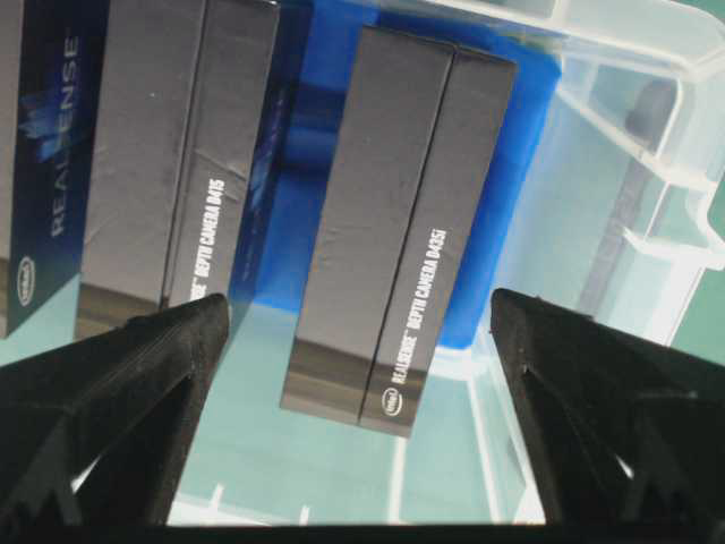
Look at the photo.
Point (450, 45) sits 237 mm from the camera.
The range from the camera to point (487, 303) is 356 mm.
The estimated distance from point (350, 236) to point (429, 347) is 51 mm.
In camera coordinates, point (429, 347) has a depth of 270 mm.
